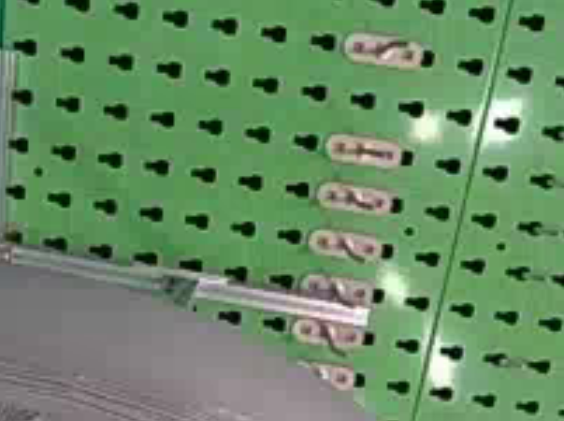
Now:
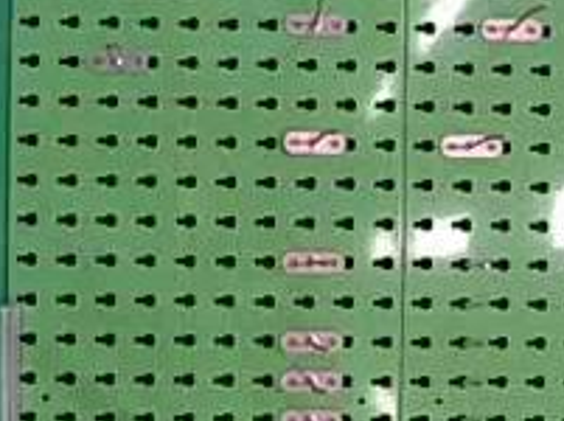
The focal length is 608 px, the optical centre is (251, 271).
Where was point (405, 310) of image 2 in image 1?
[484, 128]
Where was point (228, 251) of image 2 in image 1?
[279, 18]
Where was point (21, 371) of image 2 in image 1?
[11, 136]
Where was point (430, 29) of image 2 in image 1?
out of view
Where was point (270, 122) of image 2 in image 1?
out of view
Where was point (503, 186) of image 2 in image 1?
out of view
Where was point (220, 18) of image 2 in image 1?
out of view
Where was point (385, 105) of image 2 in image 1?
out of view
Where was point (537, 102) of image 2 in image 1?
out of view
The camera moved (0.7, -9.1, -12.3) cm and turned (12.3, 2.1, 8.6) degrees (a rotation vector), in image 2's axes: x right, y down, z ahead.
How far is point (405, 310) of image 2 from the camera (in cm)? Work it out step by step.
Match in image 1: (484, 128)
Lens distortion: small
Without the rotation = (484, 128) rotated by (-12.3, -2.1, -8.6) degrees = (439, 232)
Parallax in y = 232 - 310 = -78 px
Pixels from centre = 232 - 271 = -39 px
Depth = (focal length × move down - pixels from centre × move ahead) / parallax = (608 × (-9.1) - (-39) × (-12.3)) / (-78) = (-5532.8 - 479.7) / (-78) = -6012.5 / (-78) = 77.1 cm
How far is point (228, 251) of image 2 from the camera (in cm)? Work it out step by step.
Match in image 1: (279, 18)
Lens distortion: small
Without the rotation = (279, 18) rotated by (-12.3, -2.1, -8.6) degrees = (229, 161)
Parallax in y = 161 - 251 = -90 px
Pixels from centre = 161 - 271 = -110 px
Depth = (focal length × move down - pixels from centre × move ahead) / parallax = (608 × (-9.1) - (-110) × (-12.3)) / (-90) = (-5532.8 - 1353) / (-90) = -6885.8 / (-90) = 76.5 cm
